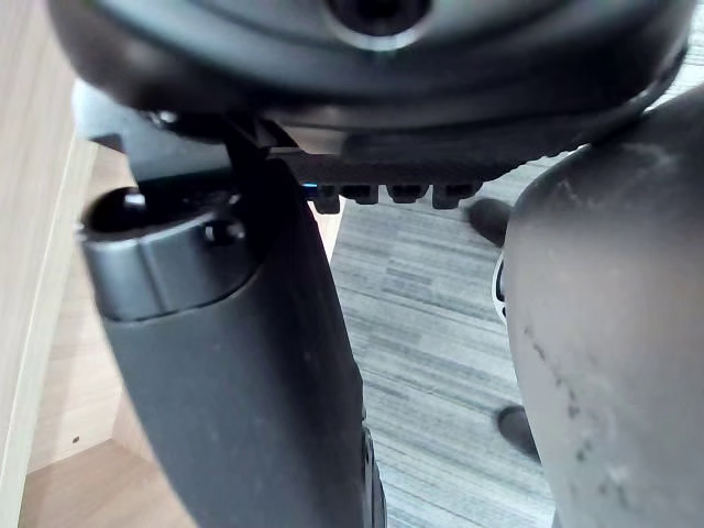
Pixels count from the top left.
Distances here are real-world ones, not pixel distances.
* **the spot at pixel (585, 186)–the spot at pixel (87, 433) distance:** 0.717 m.
* **the spot at pixel (646, 64) distance to camera:** 0.045 m.
* **the spot at pixel (441, 197) z-depth:** 0.104 m.
* **the spot at pixel (486, 410) or the spot at pixel (585, 186) nearer camera:** The spot at pixel (585, 186).
